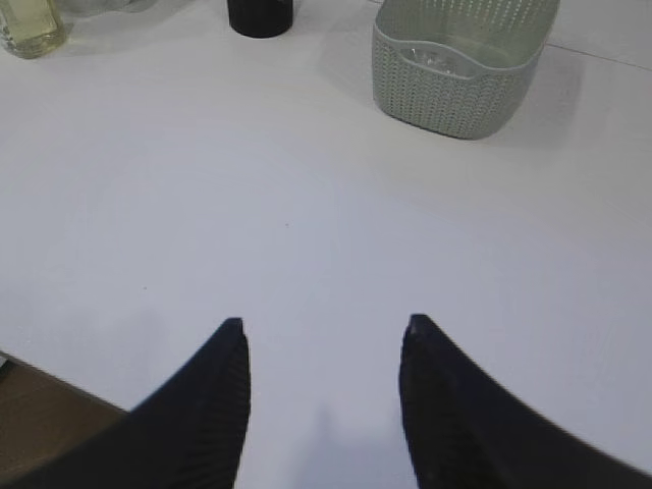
Operator: Is it point (436, 277) or point (116, 68) that's closer to the camera?
Robot: Point (436, 277)
Operator: At what distance from the camera does point (274, 445) appear? Round it.
Robot: About 30 centimetres
Operator: Q: distance between point (110, 379) and point (116, 68)? Round it.
Robot: About 36 centimetres
Operator: Determine whether point (110, 379) is located at a distance greater than 50 centimetres from the camera.
Robot: No
